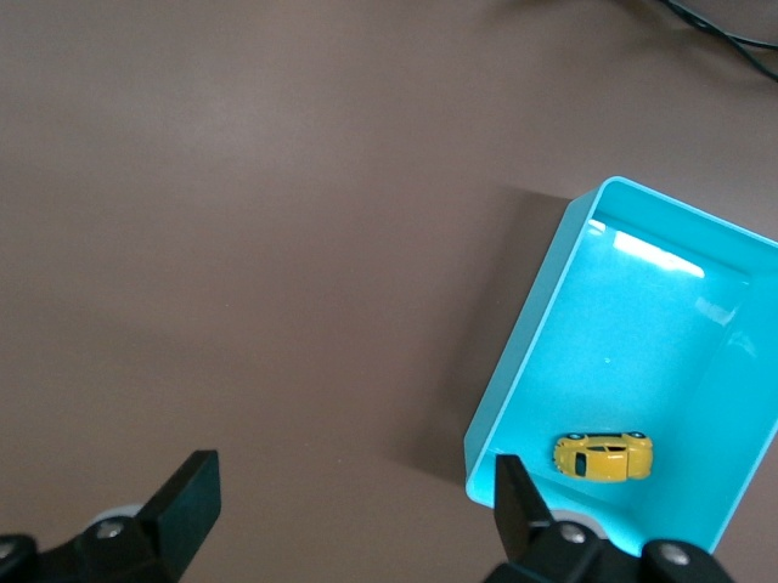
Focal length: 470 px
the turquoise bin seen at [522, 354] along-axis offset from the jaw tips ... 270 millimetres
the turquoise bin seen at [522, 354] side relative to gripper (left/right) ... right
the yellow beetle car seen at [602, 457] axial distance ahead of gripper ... 317 millimetres
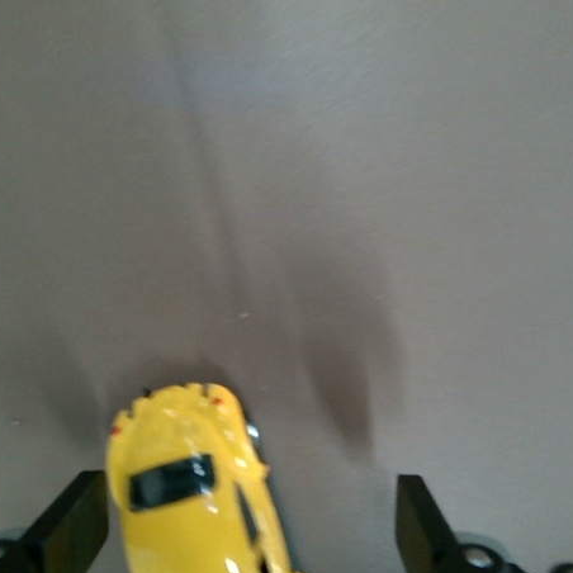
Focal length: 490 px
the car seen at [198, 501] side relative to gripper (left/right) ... left
